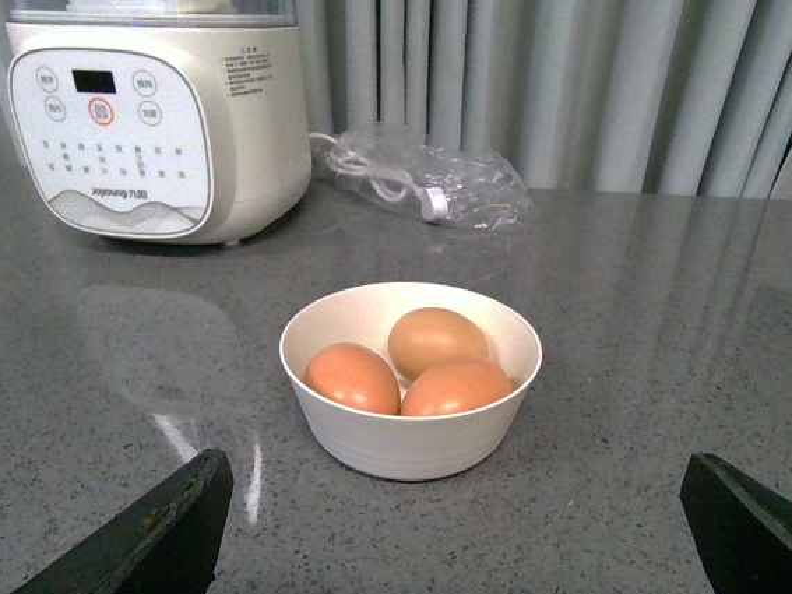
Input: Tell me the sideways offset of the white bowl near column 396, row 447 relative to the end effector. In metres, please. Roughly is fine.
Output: 0.01 m to the left
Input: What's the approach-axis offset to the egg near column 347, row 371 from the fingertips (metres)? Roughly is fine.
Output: 0.13 m
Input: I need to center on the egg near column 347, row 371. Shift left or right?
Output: Left
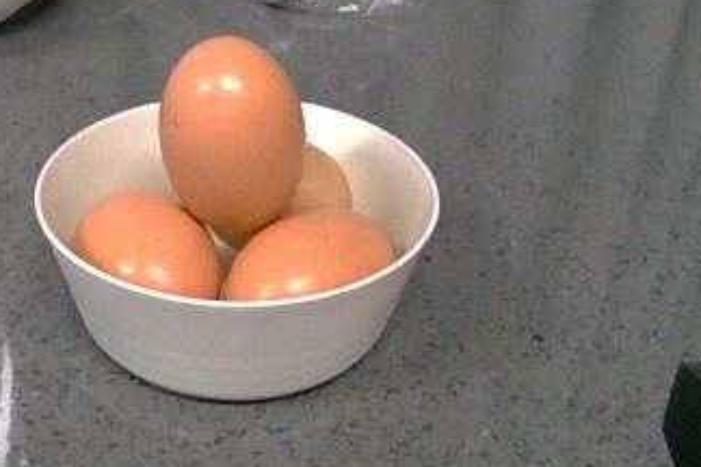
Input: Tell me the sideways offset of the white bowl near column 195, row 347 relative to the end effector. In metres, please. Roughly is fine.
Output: 0.02 m to the left
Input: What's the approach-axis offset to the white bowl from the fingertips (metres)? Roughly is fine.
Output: 0.09 m
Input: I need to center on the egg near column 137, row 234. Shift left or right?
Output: Left
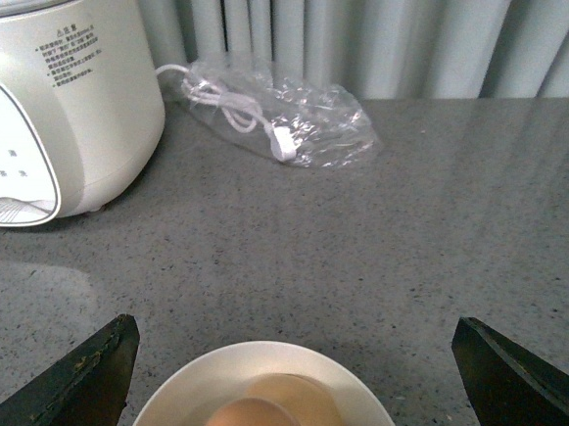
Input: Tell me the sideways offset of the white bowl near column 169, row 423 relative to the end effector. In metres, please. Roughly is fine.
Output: 0.05 m to the left
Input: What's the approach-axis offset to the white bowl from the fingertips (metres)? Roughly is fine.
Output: 0.04 m
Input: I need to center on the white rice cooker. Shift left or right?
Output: Left
